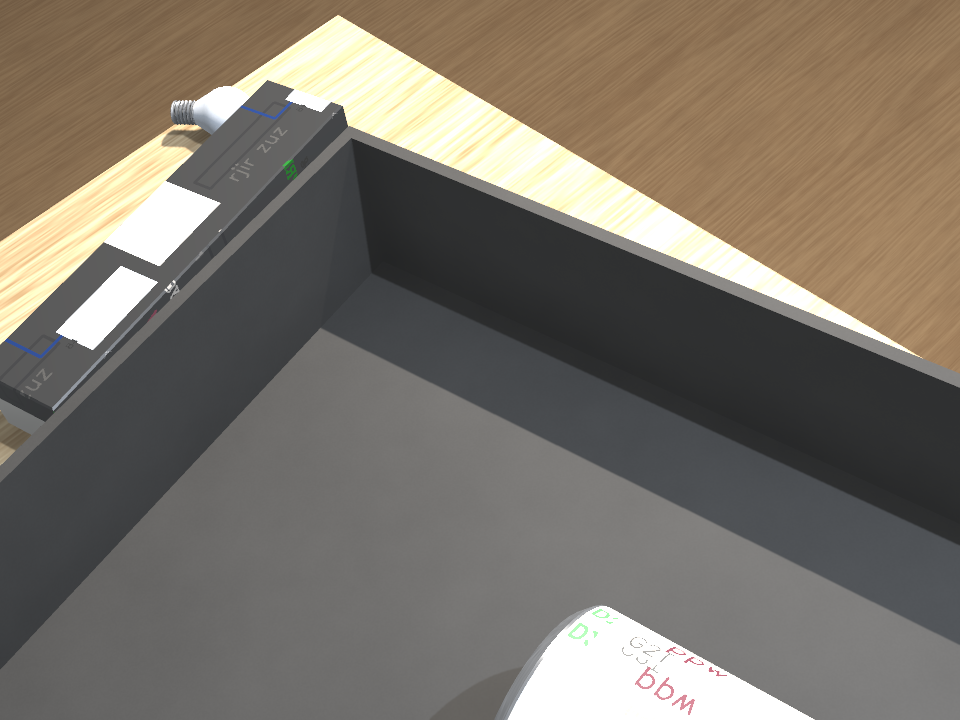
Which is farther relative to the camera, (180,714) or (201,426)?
(201,426)

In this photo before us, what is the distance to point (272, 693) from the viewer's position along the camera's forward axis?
475mm

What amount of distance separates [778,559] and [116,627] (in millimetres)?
240

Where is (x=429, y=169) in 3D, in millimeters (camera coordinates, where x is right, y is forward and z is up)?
(-19, 526, 73)

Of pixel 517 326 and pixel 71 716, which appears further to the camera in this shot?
pixel 517 326

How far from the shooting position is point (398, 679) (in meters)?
0.47

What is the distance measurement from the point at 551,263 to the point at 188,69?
1325mm

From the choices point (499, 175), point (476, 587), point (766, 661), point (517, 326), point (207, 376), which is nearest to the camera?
point (766, 661)

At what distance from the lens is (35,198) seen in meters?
1.62

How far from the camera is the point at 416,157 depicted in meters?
0.53

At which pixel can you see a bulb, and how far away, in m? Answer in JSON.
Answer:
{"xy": [208, 108], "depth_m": 0.649}

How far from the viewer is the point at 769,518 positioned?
19.48 inches

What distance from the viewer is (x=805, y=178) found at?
1.49 m

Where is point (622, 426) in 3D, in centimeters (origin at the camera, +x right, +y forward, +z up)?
(5.5, 52.8, -2.6)

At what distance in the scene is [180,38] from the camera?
1784mm

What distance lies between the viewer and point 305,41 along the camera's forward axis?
0.71m

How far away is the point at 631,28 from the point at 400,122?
109.1 centimetres

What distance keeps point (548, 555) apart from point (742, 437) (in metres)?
0.09
